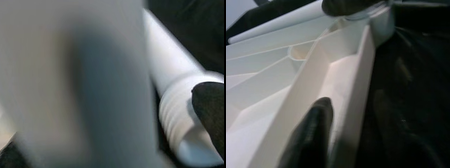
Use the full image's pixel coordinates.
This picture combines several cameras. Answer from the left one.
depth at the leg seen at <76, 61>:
3.6 in
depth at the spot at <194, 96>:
3.6 in
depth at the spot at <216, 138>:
3.0 in
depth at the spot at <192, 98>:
3.8 in
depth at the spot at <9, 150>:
2.8 in
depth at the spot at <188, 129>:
4.0 in
